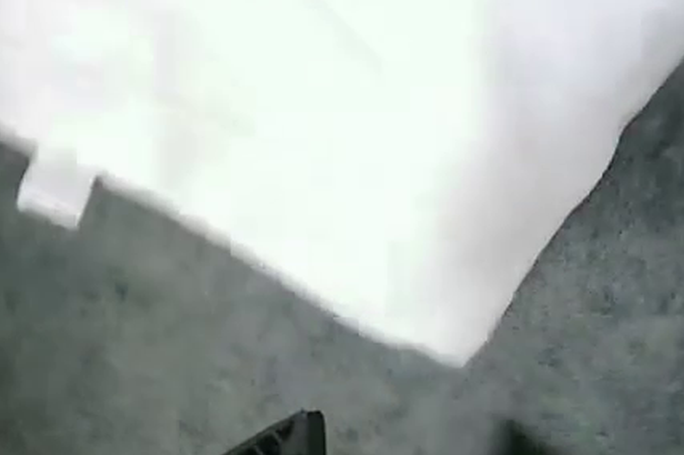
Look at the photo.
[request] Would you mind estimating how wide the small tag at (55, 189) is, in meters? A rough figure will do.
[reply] About 0.02 meters.
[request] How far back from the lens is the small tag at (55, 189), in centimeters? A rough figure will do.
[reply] About 20 centimeters.
